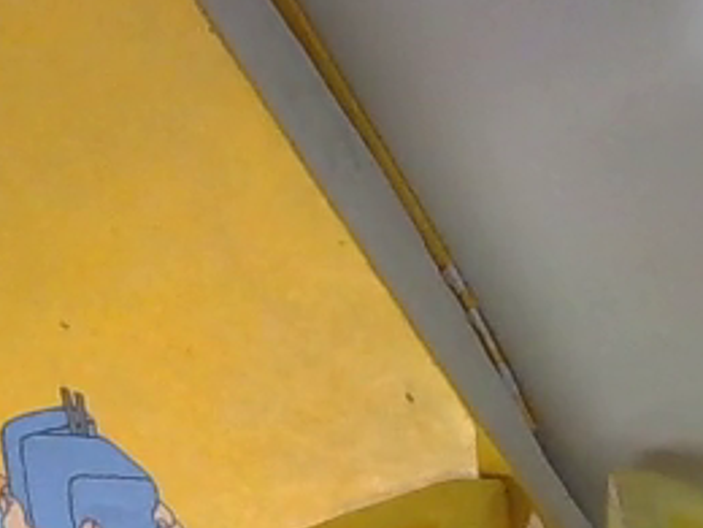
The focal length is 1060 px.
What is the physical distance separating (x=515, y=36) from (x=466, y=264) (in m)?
0.023

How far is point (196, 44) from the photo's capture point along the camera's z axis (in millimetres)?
82

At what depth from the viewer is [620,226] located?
3.33 inches

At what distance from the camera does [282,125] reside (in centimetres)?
8.3

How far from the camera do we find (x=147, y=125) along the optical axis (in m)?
0.089

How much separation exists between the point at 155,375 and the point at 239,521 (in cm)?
1.8

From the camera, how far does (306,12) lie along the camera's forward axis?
0.088 m

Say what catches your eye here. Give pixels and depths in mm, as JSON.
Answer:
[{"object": "yellow book", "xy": [4, 93], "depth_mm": 95}]

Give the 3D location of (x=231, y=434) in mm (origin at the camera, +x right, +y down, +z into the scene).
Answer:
(-11, 16, 107)

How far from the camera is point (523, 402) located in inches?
3.88

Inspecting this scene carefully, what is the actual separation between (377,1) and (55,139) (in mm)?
31

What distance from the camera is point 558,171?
0.278 ft

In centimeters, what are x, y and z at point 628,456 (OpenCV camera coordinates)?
(2.6, 1.8, 9.8)

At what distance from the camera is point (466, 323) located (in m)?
0.094

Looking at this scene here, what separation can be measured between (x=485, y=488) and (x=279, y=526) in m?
0.030
